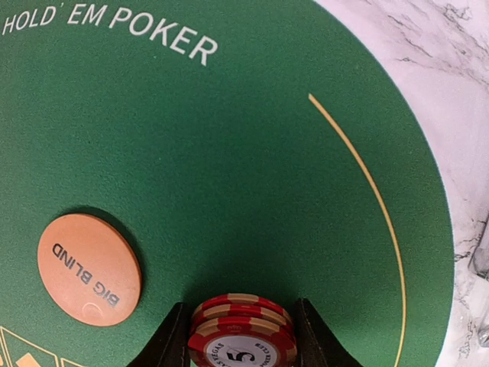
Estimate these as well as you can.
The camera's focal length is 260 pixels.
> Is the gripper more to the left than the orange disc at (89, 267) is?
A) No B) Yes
A
